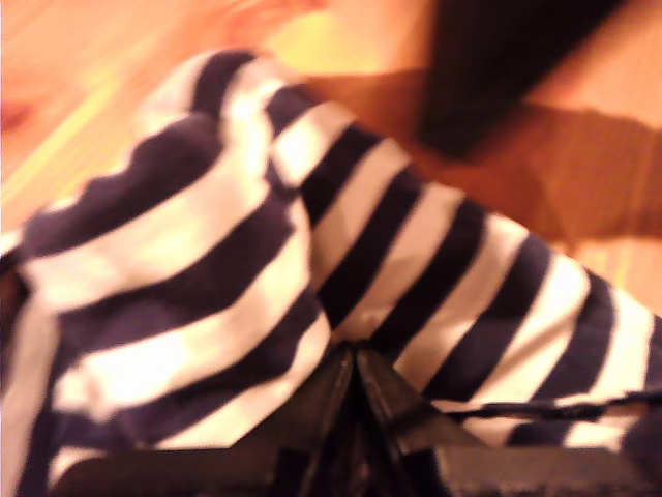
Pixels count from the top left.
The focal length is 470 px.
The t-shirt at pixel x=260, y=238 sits 14 centimeters from the camera.
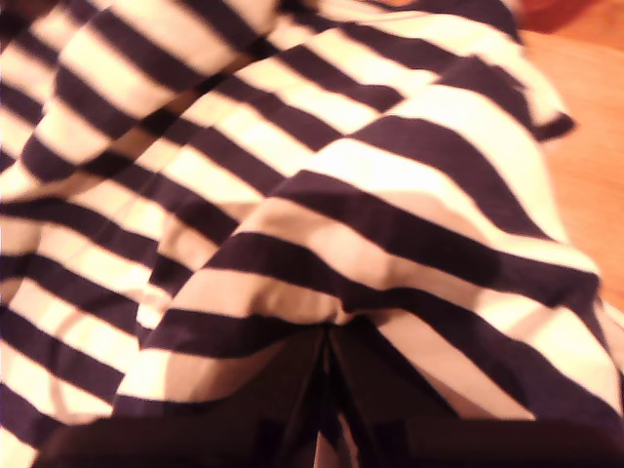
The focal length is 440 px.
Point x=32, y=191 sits 14 centimeters from the camera.
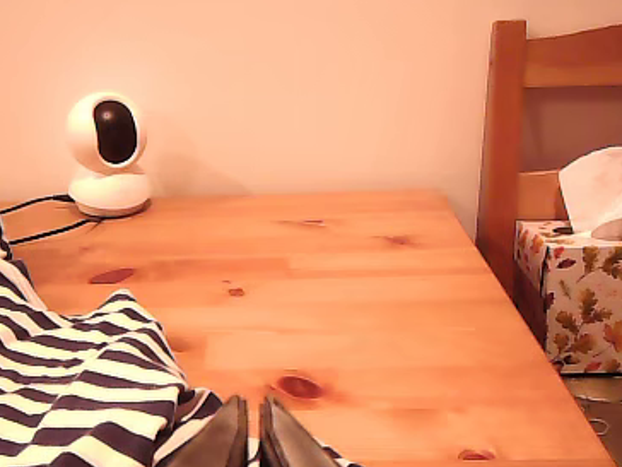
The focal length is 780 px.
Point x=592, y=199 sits 77 centimeters from the camera.
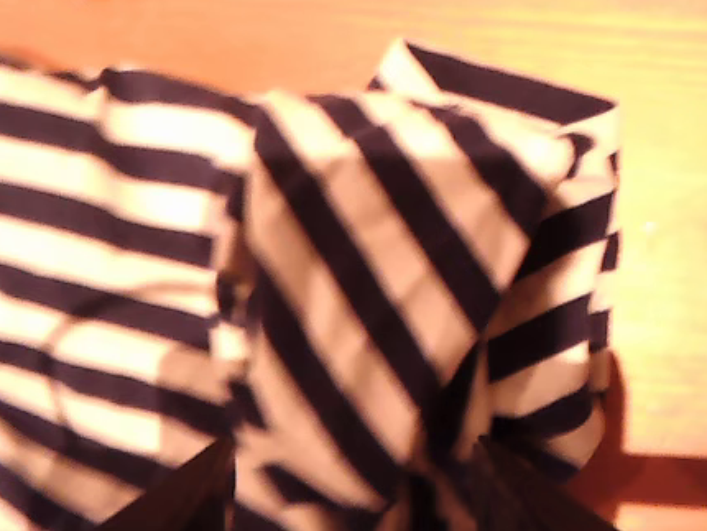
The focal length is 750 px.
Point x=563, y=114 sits 20 centimeters from the camera.
